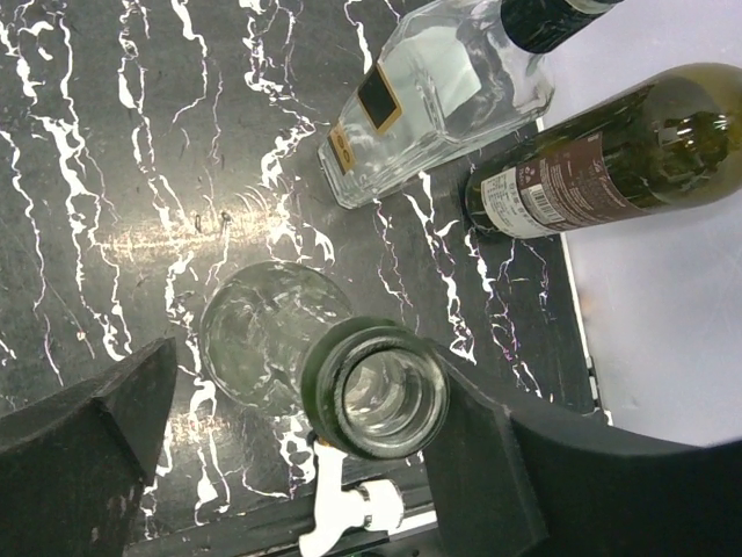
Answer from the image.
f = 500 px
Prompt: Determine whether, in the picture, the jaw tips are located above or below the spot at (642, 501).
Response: above

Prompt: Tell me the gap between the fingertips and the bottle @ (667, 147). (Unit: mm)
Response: 230

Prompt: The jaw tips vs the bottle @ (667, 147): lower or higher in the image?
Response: lower

